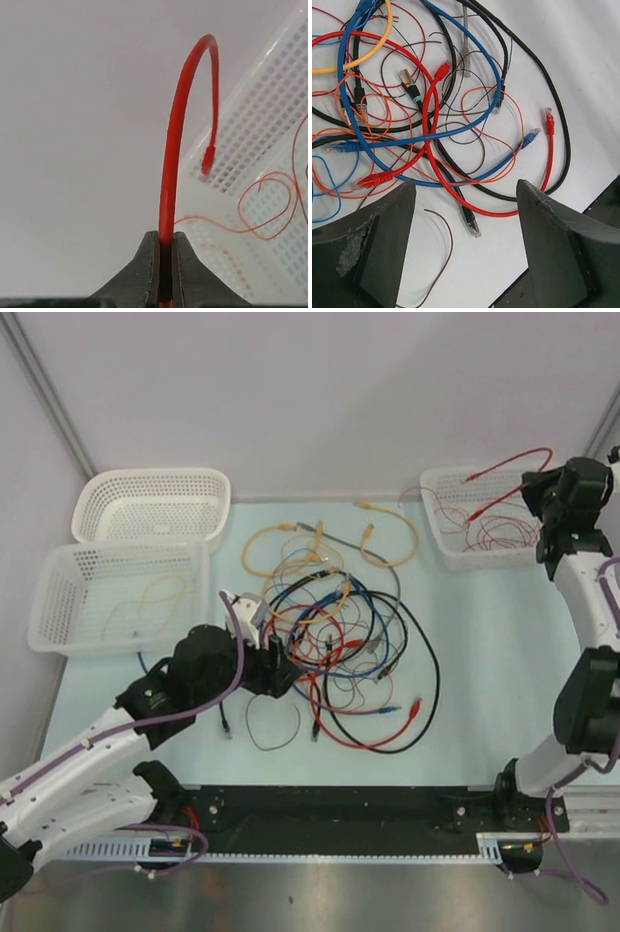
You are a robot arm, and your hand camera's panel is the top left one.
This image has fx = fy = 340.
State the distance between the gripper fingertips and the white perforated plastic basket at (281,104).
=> roughly 336 millimetres
